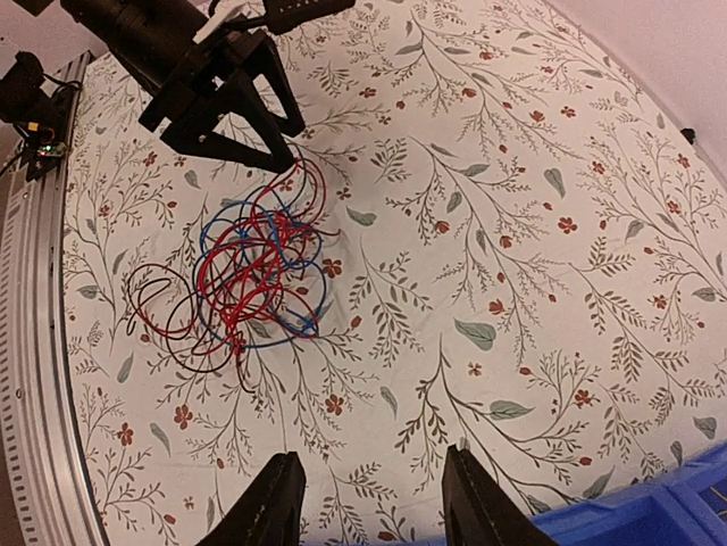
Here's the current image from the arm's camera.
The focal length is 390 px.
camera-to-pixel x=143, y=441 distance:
26.0 cm
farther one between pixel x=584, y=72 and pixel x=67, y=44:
pixel x=67, y=44
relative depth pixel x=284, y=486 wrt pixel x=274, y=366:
-19.3 cm
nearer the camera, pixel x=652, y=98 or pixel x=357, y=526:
pixel x=357, y=526
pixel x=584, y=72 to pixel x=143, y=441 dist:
58.8 cm
